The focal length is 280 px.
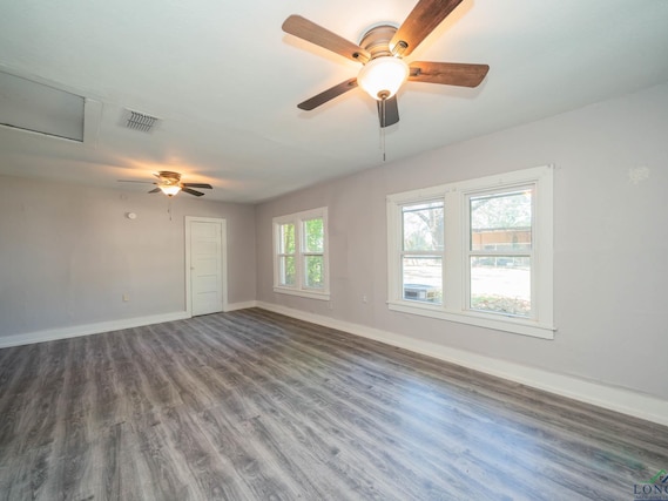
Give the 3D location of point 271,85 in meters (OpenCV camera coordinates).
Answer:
(-0.46, -1.24, 2.12)

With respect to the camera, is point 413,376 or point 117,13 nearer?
point 117,13

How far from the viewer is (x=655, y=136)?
2164mm

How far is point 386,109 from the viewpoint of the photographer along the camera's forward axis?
6.60ft

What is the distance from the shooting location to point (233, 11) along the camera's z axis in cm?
148

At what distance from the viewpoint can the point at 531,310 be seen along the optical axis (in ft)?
9.21

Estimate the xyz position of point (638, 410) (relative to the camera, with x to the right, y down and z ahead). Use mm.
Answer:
(2428, 1273, 2218)

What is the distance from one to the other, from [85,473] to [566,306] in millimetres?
3864

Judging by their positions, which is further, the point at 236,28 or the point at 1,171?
the point at 1,171

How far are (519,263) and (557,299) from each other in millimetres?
468

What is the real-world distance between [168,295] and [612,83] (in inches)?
275

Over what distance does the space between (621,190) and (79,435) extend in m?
4.68

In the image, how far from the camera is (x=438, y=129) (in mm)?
2913

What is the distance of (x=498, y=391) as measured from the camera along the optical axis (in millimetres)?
2632

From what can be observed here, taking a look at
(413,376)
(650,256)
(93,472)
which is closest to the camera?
(93,472)

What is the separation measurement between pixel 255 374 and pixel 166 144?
2760 millimetres

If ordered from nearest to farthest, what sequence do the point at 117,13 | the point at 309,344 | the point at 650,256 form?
the point at 117,13
the point at 650,256
the point at 309,344

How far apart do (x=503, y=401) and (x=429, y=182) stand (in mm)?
2476

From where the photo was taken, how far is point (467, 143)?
10.5 ft

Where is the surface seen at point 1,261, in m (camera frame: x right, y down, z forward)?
(-4.96, 0.16, 4.31)

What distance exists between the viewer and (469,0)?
4.60ft

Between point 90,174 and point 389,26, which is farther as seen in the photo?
point 90,174

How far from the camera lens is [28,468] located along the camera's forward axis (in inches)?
71.7
